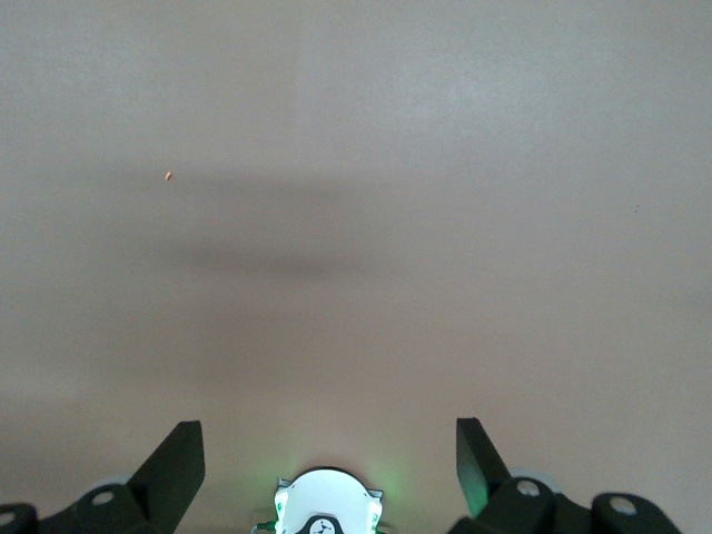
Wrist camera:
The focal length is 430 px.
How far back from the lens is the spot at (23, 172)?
It's roughly 61 cm from the lens.
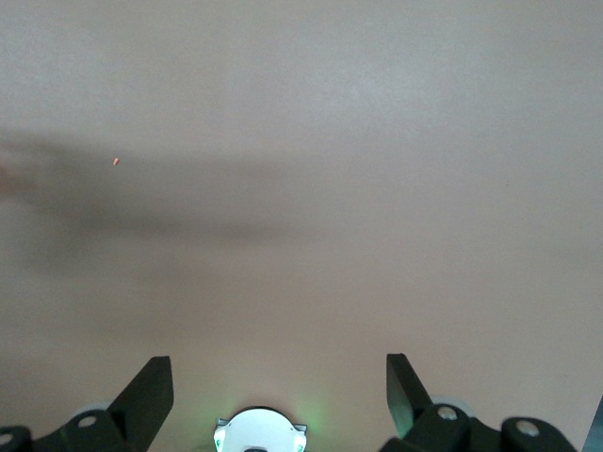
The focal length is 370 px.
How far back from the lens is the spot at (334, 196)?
It's roughly 61 cm from the lens.
